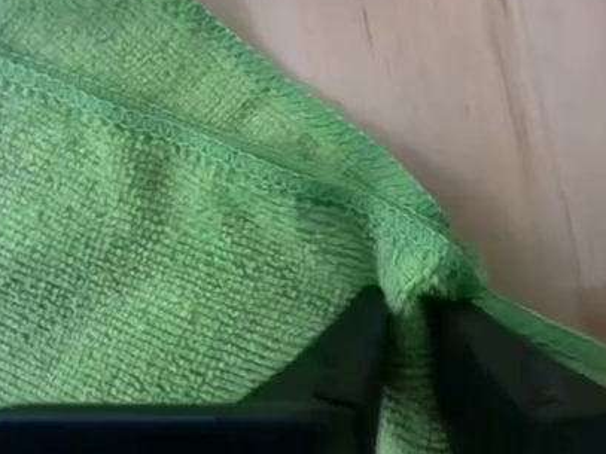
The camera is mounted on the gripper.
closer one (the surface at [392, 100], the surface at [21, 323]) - the surface at [392, 100]
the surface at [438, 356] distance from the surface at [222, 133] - 84 millimeters
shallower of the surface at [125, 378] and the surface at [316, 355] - the surface at [316, 355]
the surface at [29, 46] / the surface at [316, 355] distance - 138 millimeters
